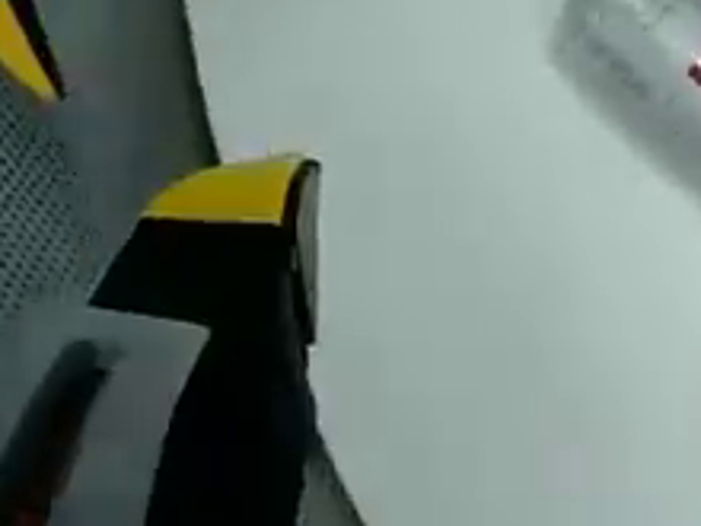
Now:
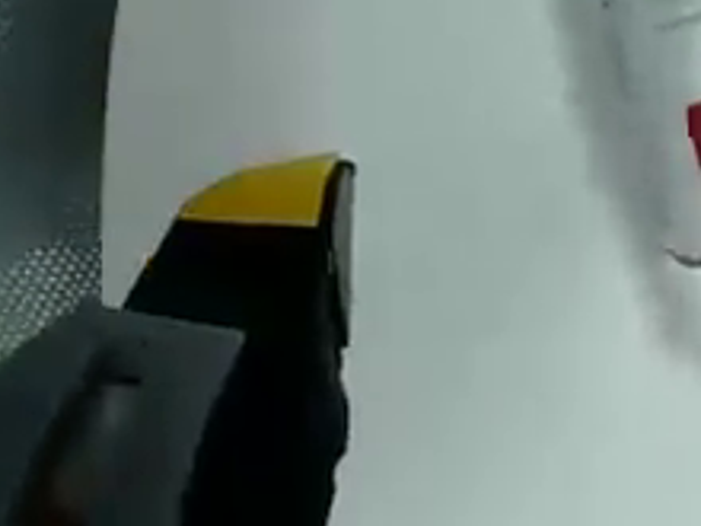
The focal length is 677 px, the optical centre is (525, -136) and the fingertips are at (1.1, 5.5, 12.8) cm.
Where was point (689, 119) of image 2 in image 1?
[694, 80]
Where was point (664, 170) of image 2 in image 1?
[697, 121]
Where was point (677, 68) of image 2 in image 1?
[665, 57]
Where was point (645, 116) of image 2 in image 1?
[663, 94]
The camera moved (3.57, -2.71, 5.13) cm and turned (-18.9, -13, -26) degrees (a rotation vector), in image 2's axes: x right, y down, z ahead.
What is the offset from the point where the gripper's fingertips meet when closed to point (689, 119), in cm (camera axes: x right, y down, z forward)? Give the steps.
In image 1: (694, 80)
Lens distortion: large, but it mostly cancels out here
Corrected for the turn = (694, 80) rotated by (18.9, 13, 26) degrees = (782, -51)
Parallax in y = -51 − 119 = -170 px
Pixels from centre = -51 − (-136) = 85 px
Depth = (focal length × move down − pixels from centre × move ahead) ÷ parallax = (677 × (-2.71) − 85 × 5.13) ÷ (-170) = (-1834.67 − 436.05) ÷ (-170) = -2270.72 ÷ (-170) = 13.4 cm
Right of the camera ≈ 3.5 cm
Down from the camera ≈ 5.4 cm
Offset = (right, down, depth) − fingertips = (3.5, 5.4, 13.4) − (1.1, 5.5, 12.8) = (2.4, -0.1, 0.6) cm
Between the fingers? maybe
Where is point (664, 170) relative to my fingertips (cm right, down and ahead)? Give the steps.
In image 1: (697, 121)
Lens distortion: large, but it mostly cancels out here
Corrected for the turn = (697, 121) rotated by (18.9, 13, 26) degrees = (763, -17)
Parallax in y = -17 − 170 = -187 px
Pixels from centre = -17 − (-136) = 119 px
Depth = (focal length × move down − pixels from centre × move ahead) ÷ parallax = (677 × (-2.71) − 119 × 5.13) ÷ (-187) = (-1834.67 − 610.47) ÷ (-187) = -2445.14 ÷ (-187) = 13.1 cm
Right of the camera ≈ 2.9 cm
Down from the camera ≈ 6.4 cm
Offset = (right, down, depth) − fingertips = (2.9, 6.4, 13.1) − (1.1, 5.5, 12.8) = (1.8, 0.9, 0.3) cm
Between the fingers? yes
